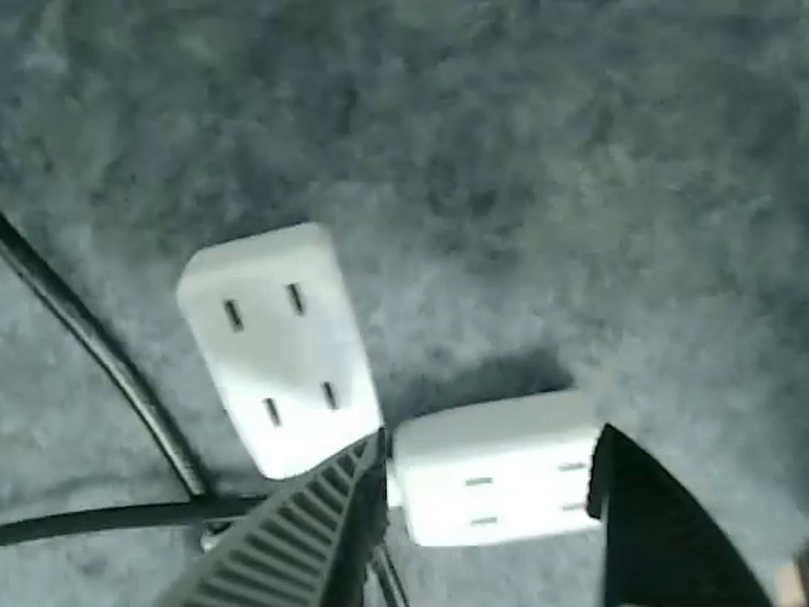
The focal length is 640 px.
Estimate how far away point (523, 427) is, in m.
0.160
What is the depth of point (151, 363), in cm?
14.9
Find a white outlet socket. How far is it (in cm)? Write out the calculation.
Pixel: (491, 482)
Edge pixels: (486, 403), (507, 542)
Apparent size = √((507 − 486)² + (542 − 403)²) = 141 px
Real size ≈ 3.8 cm
Distance = focal length × real size / apparent size = 640 × 3.8 / 141 = 17.2 cm
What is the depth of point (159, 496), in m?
0.165
